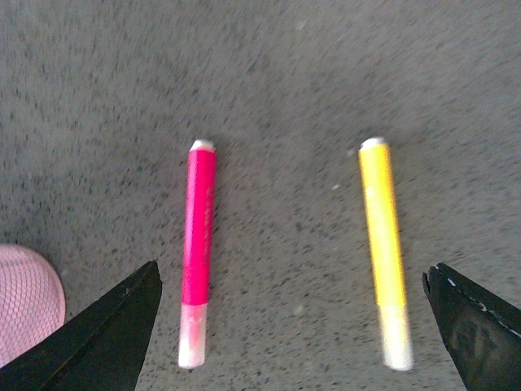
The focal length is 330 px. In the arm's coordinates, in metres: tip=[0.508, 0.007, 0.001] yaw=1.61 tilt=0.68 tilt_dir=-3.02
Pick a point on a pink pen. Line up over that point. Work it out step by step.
Pink pen: at (201, 156)
Where the gripper would land: (282, 260)
Gap right in the picture ≈ -0.050 m
Gap up in the picture ≈ 0.062 m
Picture right, in the arm's axes = (cos(yaw), sin(yaw)) = (cos(1.61), sin(1.61)) = (-0.039, 0.999)
Picture up, in the arm's axes = (-sin(yaw), cos(yaw)) = (-0.999, -0.039)
Move = gap right × picture right + gap up × picture up = -0.050 × (-0.039, 0.999) + 0.062 × (-0.999, -0.039) = (-0.060, -0.052) m
Target = tip + move = (0.508, 0.007) + (-0.060, -0.052) = (0.448, -0.045) m
Length of the move = √((-0.060)² + (-0.052)²) = 0.079 m
Lined up before moving (within 0.02 m)? 0.079 ≥ 0.02, so no
